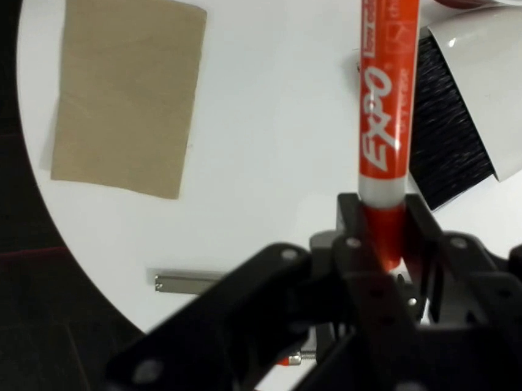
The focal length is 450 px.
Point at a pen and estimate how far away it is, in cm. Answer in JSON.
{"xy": [391, 92], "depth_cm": 13.9}
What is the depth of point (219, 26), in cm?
35.6
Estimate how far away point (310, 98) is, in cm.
37.8
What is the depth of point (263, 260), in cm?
11.7
